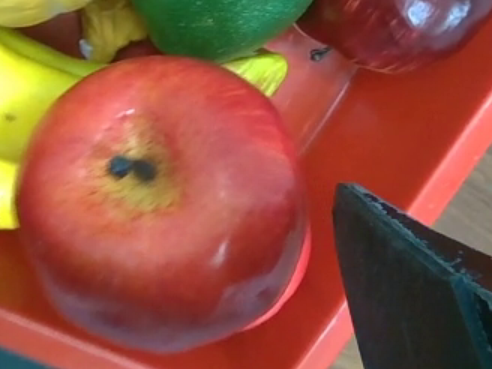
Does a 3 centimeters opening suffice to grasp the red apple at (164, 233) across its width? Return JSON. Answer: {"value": false}
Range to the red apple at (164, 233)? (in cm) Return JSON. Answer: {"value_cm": 13.4}
